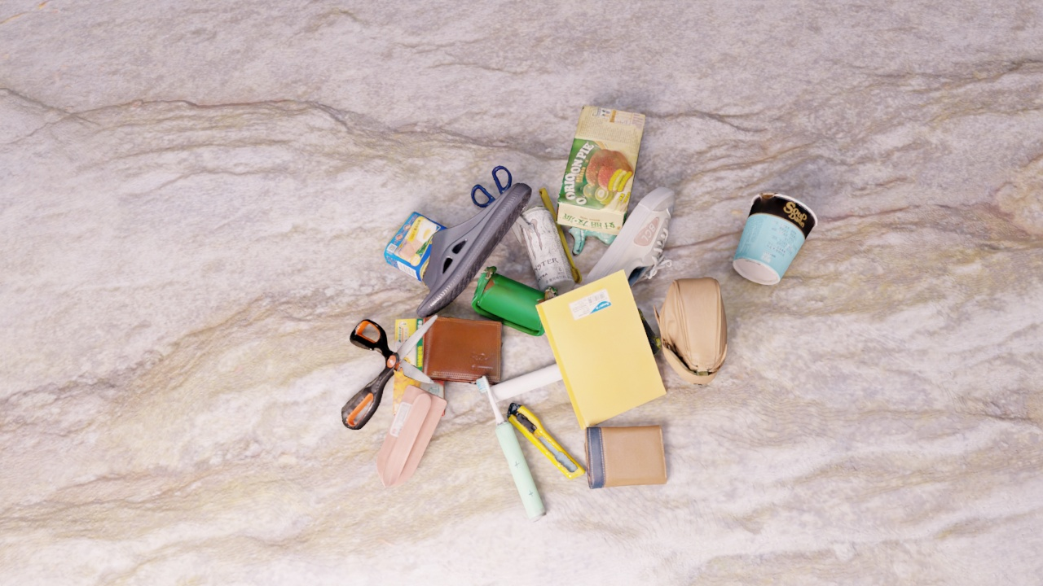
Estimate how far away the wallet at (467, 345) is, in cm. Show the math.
Edges: (423, 349), (501, 349)
Real span across the line of sight: about 12.0 cm
Apparent span = 501 - 423 = 78 px
Focal length: about 750 px
Distance from the camera = focal length * real span / apparent span = 750 * 12.0 / 78 = 115.4 cm
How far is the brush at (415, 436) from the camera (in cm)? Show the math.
Edges: (427, 391), (387, 486)
Real span across the line of sight: about 14.9 cm
Apparent span = sqrt((427 - 387)^2 + (486 - 391)^2) = 103 px
Distance from the camera = focal length * real span / apparent span = 750 * 14.9 / 103 = 108.5 cm
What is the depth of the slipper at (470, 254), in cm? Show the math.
Edges: (517, 183), (419, 317)
Real span across the line of sight: about 26.2 cm
Apparent span = sqrt((517 - 419)^2 + (317 - 183)^2) = 166 px
Distance from the camera = focal length * real span / apparent span = 750 * 26.2 / 166 = 118.4 cm
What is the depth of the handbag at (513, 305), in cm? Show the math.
Edges: (471, 302), (544, 331)
Real span across the line of sight: about 12.2 cm
Apparent span = sqrt((544 - 471)^2 + (331 - 302)^2) = 79 px
Distance from the camera = focal length * real span / apparent span = 750 * 12.2 / 79 = 115.8 cm
